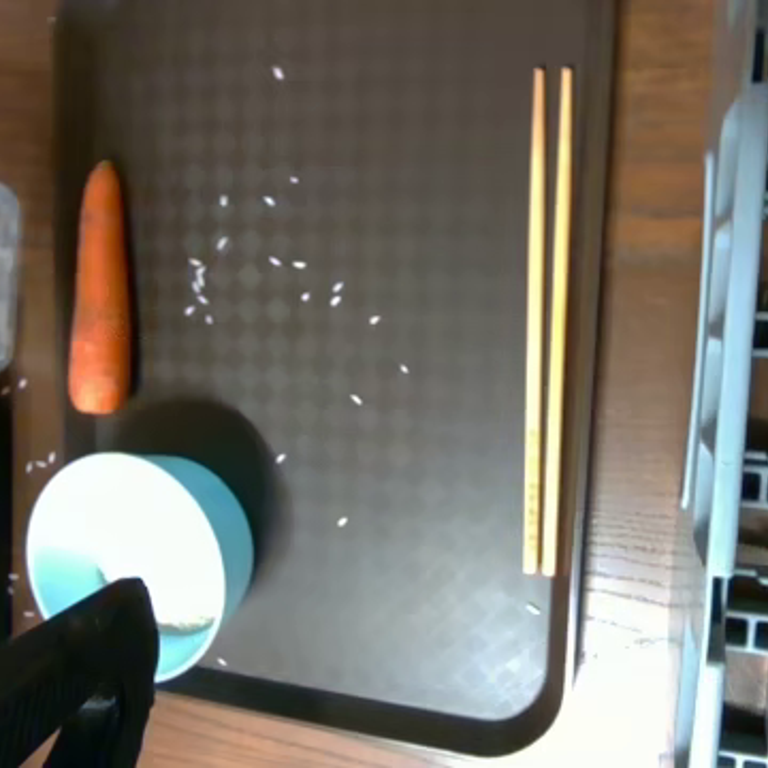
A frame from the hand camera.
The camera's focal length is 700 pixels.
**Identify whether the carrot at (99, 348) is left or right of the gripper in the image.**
Left

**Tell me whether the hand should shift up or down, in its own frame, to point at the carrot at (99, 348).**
Down

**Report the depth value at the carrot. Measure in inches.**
Roughly 14.5 inches

